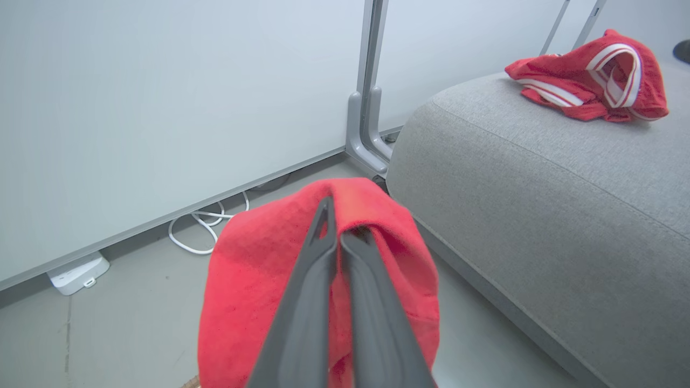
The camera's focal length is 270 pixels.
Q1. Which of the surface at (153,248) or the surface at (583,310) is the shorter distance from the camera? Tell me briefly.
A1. Going with the surface at (583,310).

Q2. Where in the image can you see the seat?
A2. (539,178)

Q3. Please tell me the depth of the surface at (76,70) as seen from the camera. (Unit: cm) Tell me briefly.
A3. The depth is 35.7 centimetres.

